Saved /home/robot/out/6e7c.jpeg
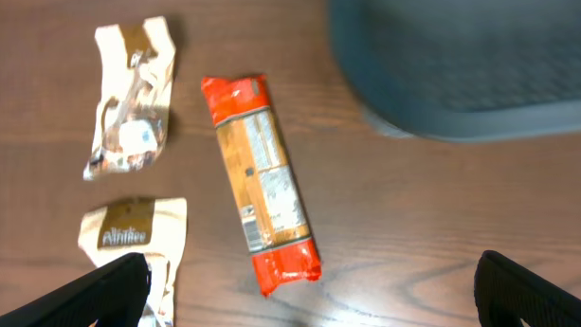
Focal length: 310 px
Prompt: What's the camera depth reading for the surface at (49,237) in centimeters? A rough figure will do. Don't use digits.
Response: forty-seven centimetres

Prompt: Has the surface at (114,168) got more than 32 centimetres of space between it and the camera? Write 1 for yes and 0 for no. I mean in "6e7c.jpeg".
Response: 1

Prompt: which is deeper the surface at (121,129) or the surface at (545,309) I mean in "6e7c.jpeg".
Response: the surface at (121,129)

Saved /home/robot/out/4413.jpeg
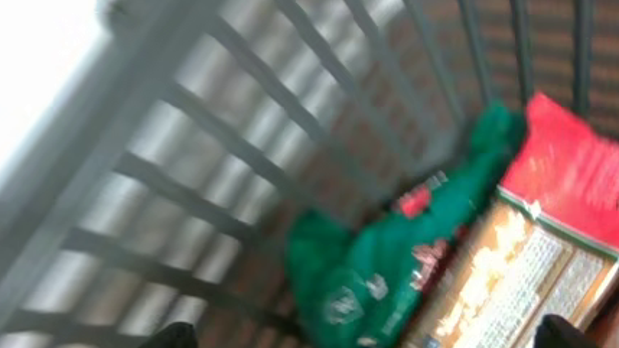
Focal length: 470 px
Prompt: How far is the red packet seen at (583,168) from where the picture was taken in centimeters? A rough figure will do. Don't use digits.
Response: twenty-one centimetres

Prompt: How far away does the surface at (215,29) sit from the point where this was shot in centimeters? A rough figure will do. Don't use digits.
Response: twenty-two centimetres

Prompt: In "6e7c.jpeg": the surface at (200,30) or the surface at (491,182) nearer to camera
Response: the surface at (491,182)

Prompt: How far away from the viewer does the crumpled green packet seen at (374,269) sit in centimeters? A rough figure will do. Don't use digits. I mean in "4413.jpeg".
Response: twenty-five centimetres

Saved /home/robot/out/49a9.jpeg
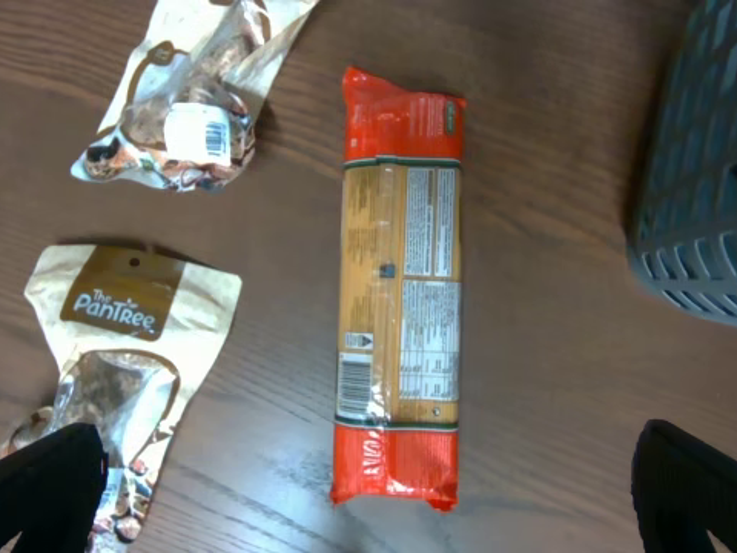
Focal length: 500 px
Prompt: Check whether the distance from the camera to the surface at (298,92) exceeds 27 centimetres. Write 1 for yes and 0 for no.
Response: 1

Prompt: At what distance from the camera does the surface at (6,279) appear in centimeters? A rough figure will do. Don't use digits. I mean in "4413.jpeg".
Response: nineteen centimetres

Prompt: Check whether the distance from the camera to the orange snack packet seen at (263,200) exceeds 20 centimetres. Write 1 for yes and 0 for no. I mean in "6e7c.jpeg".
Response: 1

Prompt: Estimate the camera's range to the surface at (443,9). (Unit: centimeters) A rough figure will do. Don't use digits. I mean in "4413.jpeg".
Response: twenty-nine centimetres

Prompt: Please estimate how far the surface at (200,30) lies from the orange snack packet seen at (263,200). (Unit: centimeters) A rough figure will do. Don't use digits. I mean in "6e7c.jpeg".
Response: twenty-eight centimetres

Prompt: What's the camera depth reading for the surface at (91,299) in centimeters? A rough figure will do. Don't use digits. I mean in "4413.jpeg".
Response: twenty-two centimetres

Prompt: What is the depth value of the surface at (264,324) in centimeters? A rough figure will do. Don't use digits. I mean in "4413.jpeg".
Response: thirty centimetres

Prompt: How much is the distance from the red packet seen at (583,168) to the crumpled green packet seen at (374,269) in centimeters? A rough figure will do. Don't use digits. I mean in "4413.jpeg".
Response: eleven centimetres

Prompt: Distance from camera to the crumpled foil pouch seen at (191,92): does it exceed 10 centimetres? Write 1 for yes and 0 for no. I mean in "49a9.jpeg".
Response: 1

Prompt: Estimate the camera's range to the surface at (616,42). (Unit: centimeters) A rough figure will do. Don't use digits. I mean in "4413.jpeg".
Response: twenty-four centimetres

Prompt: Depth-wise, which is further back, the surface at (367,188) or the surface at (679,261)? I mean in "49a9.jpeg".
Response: the surface at (367,188)

